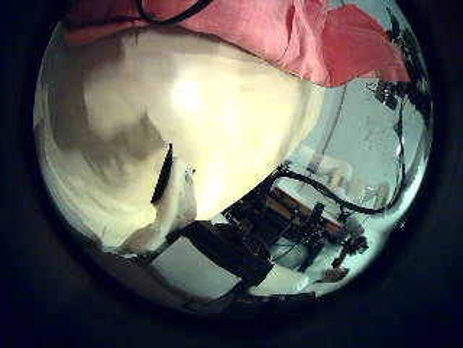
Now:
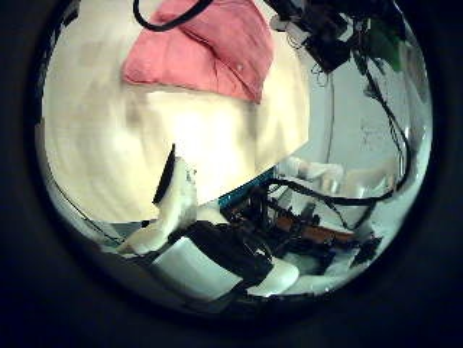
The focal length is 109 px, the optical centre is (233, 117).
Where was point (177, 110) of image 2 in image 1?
[148, 96]
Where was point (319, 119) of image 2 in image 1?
[326, 103]
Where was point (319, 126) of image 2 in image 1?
[325, 111]
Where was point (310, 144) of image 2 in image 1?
[312, 126]
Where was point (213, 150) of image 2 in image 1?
[229, 161]
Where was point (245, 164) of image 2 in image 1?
[263, 165]
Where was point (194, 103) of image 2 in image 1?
[195, 74]
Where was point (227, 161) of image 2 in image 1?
[246, 169]
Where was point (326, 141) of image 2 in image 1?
[329, 127]
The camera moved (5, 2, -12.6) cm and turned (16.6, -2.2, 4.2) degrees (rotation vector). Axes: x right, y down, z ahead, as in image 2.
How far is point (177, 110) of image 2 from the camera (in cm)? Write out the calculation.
In image 1: (148, 96)
Lens distortion: too large to triangulate
Depth ≈ 18.9 cm
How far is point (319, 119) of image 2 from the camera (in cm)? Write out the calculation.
In image 1: (326, 103)
Lens distortion: too large to triangulate
Depth ≈ 97.1 cm
